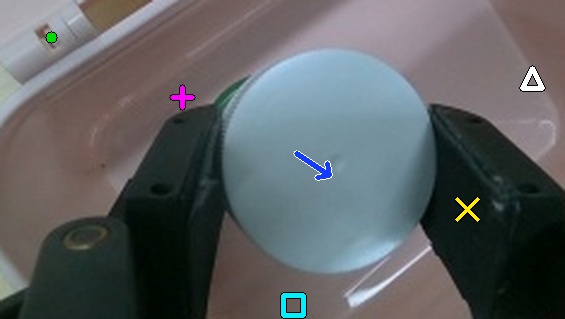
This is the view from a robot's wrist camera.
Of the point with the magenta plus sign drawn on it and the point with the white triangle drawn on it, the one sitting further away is the point with the white triangle drawn on it.
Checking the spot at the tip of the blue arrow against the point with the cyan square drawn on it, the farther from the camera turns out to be the point with the cyan square drawn on it.
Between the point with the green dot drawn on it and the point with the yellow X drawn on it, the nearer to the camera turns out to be the point with the yellow X drawn on it.
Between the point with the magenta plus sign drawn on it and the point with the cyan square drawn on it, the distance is 112 millimeters.
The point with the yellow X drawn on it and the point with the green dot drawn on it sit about 86 millimeters from each other.
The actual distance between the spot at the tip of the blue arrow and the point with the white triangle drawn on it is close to 221 millimeters.
